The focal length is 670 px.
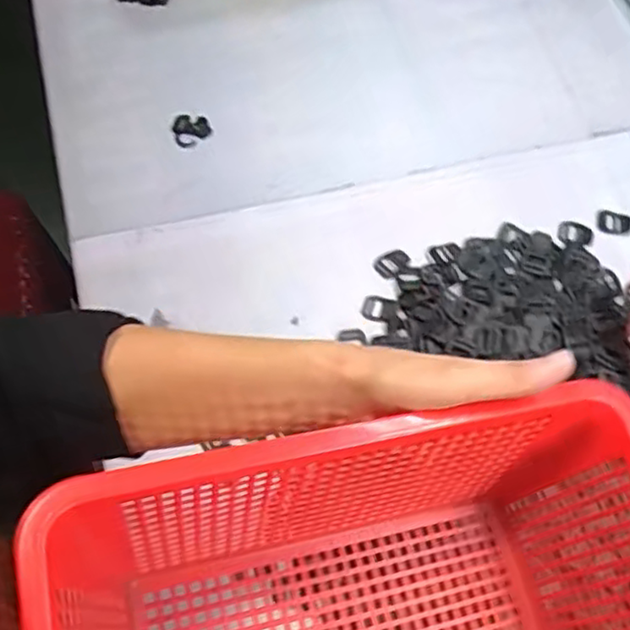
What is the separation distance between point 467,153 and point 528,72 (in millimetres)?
178

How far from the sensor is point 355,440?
307 mm

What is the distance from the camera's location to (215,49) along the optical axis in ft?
3.091

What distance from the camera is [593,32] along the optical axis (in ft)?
3.213

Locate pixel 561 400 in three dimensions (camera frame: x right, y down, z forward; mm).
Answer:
(127, 45, 337)

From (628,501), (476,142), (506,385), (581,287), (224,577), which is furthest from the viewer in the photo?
(476,142)

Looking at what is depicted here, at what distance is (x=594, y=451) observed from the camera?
357mm

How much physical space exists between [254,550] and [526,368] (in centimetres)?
19.3

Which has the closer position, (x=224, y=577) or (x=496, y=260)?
(x=224, y=577)

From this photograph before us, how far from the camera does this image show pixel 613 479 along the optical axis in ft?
1.646

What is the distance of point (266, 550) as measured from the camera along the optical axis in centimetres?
39.2

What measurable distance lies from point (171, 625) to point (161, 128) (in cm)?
64.7

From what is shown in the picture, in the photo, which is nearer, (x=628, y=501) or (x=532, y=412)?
(x=532, y=412)

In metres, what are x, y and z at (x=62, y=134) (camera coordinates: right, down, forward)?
(-0.317, -0.225, 0.870)

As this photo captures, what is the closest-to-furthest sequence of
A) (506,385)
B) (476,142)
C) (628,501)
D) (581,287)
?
1. (506,385)
2. (628,501)
3. (581,287)
4. (476,142)

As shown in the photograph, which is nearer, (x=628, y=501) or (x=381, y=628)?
(x=381, y=628)

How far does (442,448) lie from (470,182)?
1.709ft

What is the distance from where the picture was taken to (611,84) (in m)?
0.915

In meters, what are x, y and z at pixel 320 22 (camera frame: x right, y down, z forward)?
(0.009, -0.402, 0.958)

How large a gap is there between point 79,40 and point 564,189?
2.252 ft

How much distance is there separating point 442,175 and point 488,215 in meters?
0.079

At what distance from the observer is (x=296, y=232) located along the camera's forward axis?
795 mm

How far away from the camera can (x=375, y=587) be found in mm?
395
